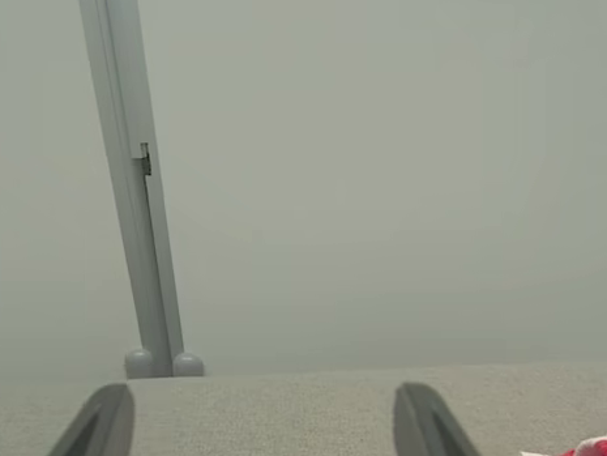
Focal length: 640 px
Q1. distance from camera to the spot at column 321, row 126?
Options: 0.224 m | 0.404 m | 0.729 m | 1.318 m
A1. 0.729 m

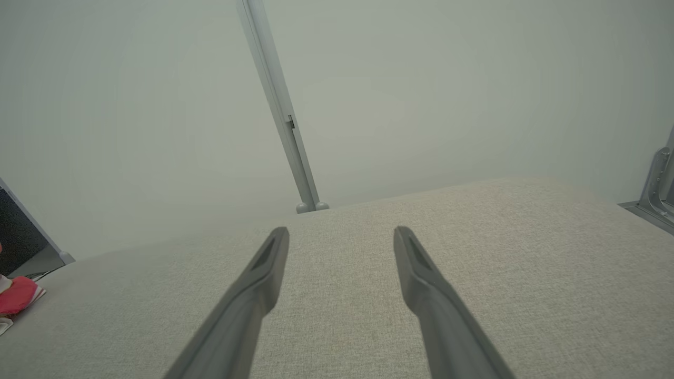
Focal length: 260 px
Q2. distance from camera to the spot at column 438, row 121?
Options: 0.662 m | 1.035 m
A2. 0.662 m

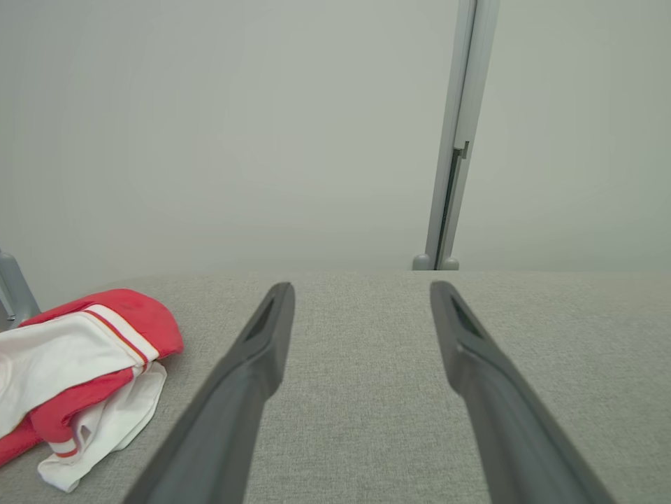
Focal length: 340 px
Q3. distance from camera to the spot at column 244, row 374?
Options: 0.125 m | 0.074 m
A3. 0.074 m

